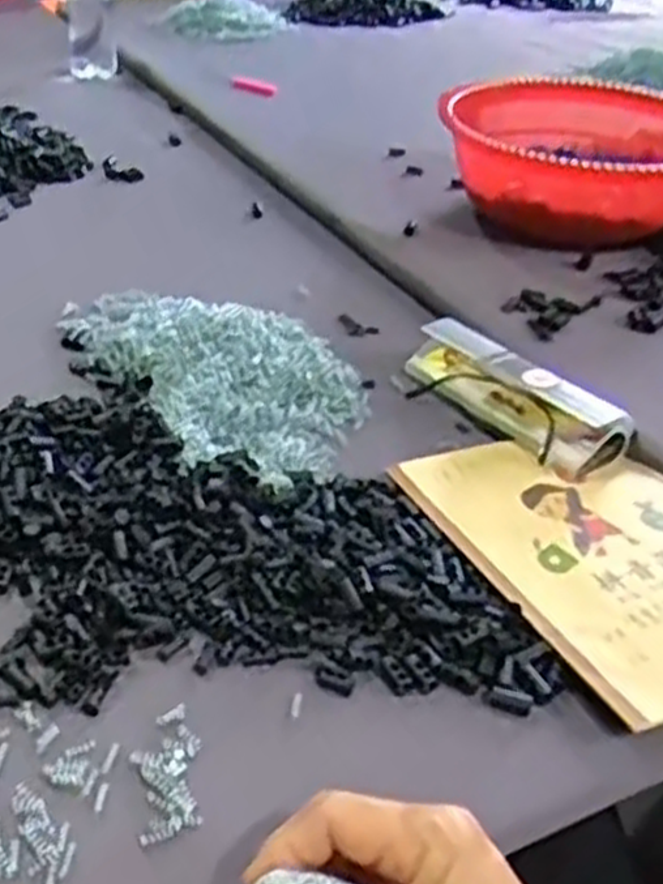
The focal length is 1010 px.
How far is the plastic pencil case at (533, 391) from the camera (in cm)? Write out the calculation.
Endpoints: (418, 349), (619, 456)
Physical size ≈ 14.3 cm
Size in pixels = √((619 - 418)² + (456 - 349)²) = 228 px
Distance = focal length × physical size / size in pixels = 1010 × 14.3 / 228 = 63.3 cm
